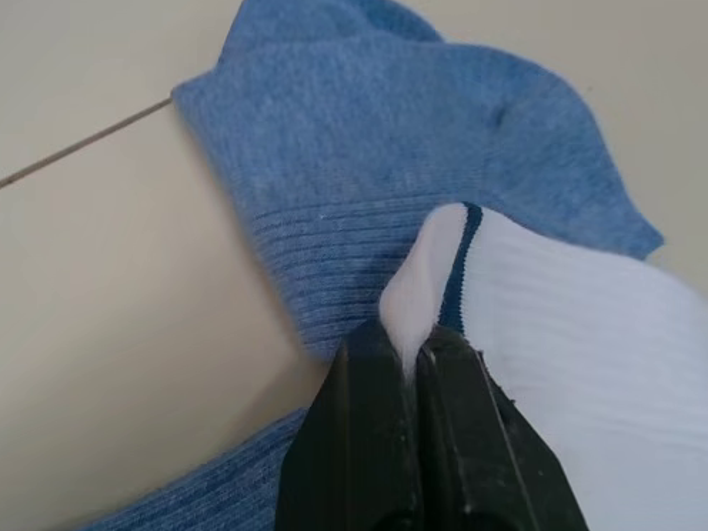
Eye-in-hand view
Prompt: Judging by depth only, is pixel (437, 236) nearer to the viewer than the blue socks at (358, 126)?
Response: Yes.

